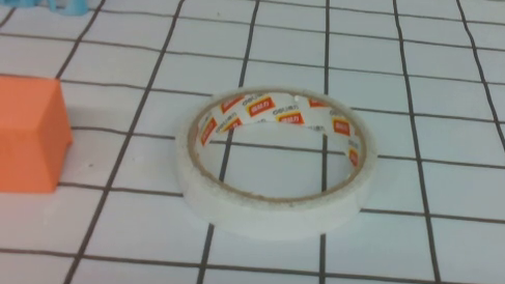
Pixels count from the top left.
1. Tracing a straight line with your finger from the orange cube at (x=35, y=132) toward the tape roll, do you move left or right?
Right
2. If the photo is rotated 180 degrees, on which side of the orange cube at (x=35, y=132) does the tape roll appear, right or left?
Left
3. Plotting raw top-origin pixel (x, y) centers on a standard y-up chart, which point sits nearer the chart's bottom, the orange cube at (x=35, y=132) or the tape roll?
The orange cube
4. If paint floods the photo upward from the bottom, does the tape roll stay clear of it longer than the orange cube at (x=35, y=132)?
No
